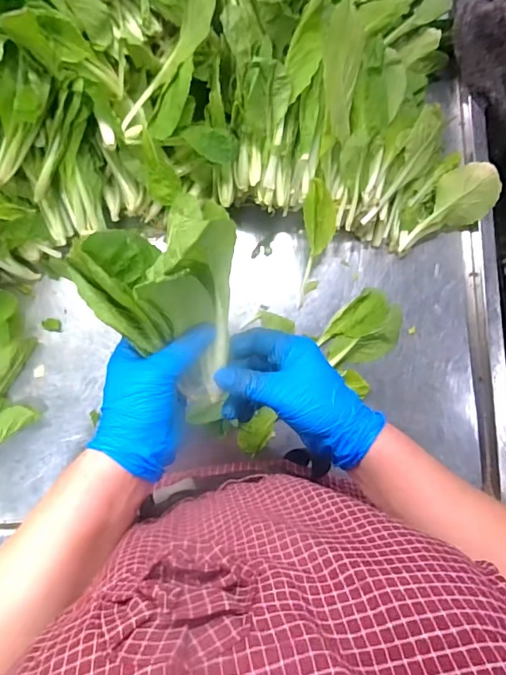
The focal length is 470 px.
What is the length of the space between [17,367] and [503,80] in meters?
0.665

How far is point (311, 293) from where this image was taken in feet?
1.904

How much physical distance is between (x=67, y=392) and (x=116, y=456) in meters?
0.236

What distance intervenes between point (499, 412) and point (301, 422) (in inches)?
12.42

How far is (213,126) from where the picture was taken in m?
0.479

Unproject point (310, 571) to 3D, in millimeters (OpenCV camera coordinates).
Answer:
(30, 123, 245)

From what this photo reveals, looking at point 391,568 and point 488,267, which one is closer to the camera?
point 391,568

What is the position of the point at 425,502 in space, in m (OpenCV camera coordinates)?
(0.129, 0.123, 0.348)

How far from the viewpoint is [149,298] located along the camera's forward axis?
13.68 inches

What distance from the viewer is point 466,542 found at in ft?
1.110

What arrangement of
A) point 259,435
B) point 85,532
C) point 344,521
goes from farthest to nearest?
point 259,435 > point 85,532 > point 344,521

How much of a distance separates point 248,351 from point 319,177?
0.740 ft

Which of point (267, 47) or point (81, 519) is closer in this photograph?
point (81, 519)

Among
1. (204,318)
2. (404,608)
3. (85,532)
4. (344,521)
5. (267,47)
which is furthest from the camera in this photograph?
(267,47)

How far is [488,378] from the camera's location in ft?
1.847

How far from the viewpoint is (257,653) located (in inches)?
7.49

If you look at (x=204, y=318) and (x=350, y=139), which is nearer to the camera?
(x=204, y=318)

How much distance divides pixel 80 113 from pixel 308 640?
46.1 centimetres

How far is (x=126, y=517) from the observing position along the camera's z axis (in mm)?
342

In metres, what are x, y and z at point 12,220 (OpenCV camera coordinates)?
(-0.253, -0.123, 0.489)

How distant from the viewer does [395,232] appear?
57.7cm

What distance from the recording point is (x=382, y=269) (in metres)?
0.587

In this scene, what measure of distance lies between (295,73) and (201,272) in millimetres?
250
